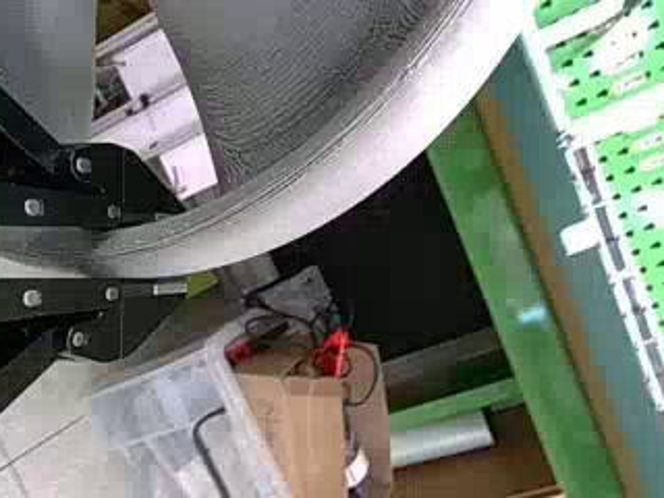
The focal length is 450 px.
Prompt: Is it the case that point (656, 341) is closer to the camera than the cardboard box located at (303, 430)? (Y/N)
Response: N

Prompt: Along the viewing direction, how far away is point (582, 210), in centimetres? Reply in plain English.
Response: In camera coordinates, point (582, 210) has a depth of 30.3 centimetres.

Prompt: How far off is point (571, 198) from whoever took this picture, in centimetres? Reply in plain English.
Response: Along the camera's viewing axis, point (571, 198) is 30.3 centimetres out.

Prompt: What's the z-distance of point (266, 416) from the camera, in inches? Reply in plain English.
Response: Point (266, 416) has a depth from the camera of 29.8 inches.

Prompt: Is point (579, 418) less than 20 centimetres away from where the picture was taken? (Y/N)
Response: N

